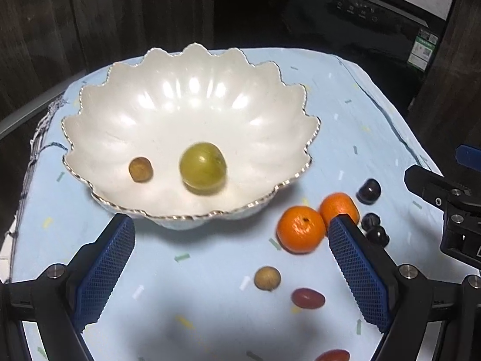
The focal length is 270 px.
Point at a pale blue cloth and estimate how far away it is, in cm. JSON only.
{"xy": [199, 287], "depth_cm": 21.3}
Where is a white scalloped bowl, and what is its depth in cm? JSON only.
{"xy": [190, 90], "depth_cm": 38.2}
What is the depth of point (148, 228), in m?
0.252
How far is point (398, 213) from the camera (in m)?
0.264
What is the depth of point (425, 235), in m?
0.240
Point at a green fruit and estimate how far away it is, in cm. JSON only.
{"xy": [203, 168], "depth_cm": 25.6}
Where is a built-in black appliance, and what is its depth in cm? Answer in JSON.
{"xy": [326, 13], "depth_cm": 52.0}
